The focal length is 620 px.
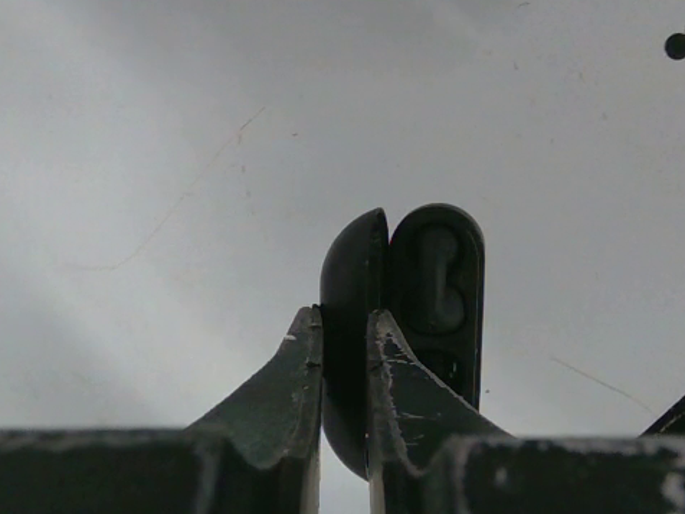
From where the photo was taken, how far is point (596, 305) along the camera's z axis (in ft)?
1.239

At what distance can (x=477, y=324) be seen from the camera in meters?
0.154

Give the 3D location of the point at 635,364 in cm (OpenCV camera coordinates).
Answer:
(18.1, 6.7, 37.7)

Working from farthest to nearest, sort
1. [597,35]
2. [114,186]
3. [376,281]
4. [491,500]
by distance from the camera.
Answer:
[114,186] → [597,35] → [376,281] → [491,500]

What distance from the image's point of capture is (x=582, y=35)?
1.214ft

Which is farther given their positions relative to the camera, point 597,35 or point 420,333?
point 597,35

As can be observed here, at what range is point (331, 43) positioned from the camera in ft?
1.254

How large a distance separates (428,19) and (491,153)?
9.1cm

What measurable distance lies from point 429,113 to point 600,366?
189 millimetres

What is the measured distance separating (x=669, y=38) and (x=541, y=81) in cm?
7.8

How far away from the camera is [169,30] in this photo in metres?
0.390

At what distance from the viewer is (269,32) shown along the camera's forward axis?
0.385 m

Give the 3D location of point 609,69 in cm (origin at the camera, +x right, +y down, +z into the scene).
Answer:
(16.3, -11.4, 37.0)

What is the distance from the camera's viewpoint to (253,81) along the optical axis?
0.387 meters

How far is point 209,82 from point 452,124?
0.155 meters

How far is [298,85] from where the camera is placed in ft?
1.264

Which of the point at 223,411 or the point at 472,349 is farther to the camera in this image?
the point at 472,349

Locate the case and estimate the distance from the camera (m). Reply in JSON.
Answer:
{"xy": [436, 284], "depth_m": 0.150}
